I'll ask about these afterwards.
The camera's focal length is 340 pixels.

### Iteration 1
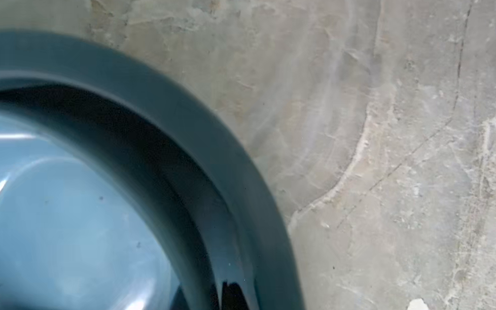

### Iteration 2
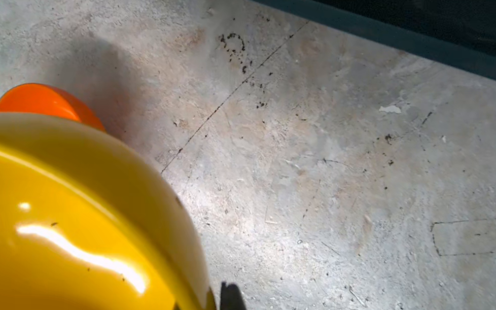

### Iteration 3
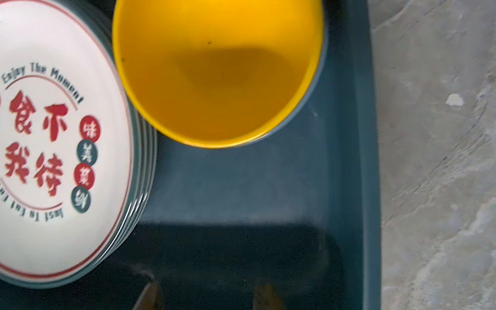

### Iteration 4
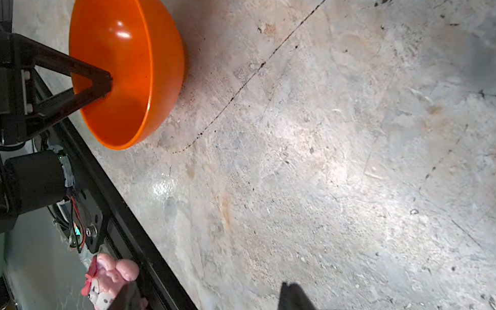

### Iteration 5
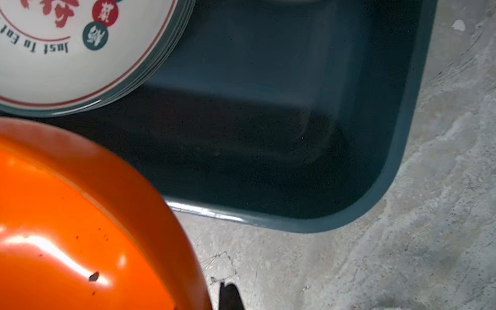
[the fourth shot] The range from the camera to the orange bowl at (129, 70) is twenty-six centimetres.
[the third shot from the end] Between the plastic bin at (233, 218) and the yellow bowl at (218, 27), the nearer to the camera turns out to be the yellow bowl.
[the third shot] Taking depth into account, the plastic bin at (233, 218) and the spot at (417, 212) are twelve centimetres apart.
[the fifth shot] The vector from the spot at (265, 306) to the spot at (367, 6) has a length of twenty-two centimetres.
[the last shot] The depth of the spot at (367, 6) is twenty-three centimetres.
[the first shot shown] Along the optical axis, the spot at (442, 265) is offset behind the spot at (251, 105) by two centimetres.
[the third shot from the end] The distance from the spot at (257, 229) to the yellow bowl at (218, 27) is thirteen centimetres.
